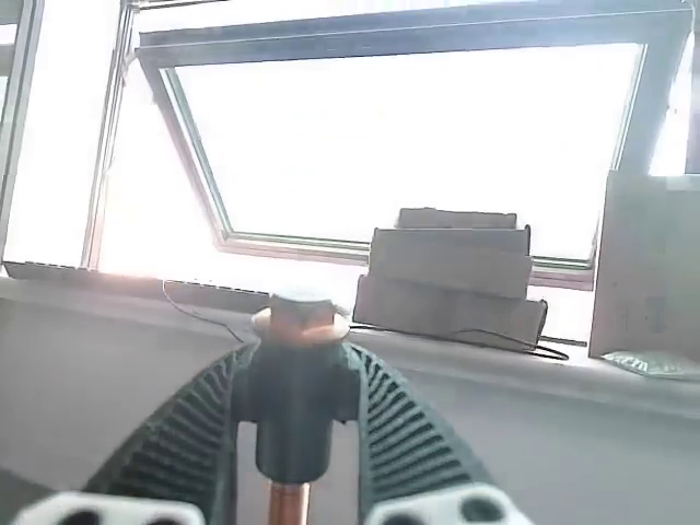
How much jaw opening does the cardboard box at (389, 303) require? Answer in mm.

48 millimetres

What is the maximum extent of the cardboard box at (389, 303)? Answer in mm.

181 millimetres

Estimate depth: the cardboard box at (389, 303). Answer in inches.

19.6 inches

